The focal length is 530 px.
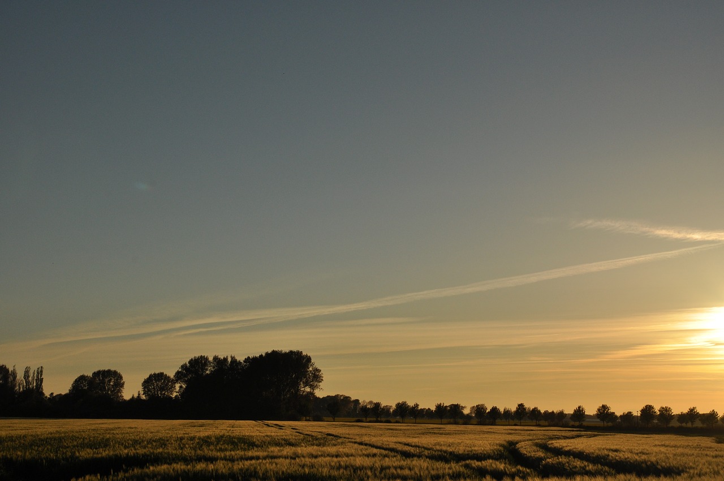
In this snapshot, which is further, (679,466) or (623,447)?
(623,447)

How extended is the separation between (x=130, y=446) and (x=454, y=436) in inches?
1144

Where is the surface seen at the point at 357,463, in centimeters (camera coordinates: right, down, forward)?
(-16, 835, 1991)

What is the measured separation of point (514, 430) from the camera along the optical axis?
2852 inches

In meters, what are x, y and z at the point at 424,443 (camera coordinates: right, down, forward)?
(3.94, 12.83, 33.59)

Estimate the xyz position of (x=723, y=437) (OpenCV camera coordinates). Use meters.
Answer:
(53.56, 29.23, 78.94)

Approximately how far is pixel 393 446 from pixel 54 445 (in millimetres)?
17871

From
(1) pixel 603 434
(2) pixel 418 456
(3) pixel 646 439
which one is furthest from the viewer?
(1) pixel 603 434

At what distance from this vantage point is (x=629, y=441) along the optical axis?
43906 mm

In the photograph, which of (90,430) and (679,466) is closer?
(679,466)

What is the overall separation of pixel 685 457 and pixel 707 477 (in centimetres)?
1110

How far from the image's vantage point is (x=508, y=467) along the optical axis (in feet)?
71.2

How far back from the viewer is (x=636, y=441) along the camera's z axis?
45.7 metres

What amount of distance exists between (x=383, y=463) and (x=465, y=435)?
3270 cm

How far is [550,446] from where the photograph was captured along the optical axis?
120 ft

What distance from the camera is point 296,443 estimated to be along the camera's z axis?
33.6m

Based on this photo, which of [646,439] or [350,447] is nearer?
[350,447]

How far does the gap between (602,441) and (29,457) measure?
40730mm

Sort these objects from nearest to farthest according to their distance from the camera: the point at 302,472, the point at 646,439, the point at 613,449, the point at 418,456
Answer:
the point at 302,472
the point at 418,456
the point at 613,449
the point at 646,439

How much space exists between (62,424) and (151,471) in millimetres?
46485

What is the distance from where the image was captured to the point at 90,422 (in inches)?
2662

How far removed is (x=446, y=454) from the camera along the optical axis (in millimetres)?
26844

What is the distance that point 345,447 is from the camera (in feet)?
94.6
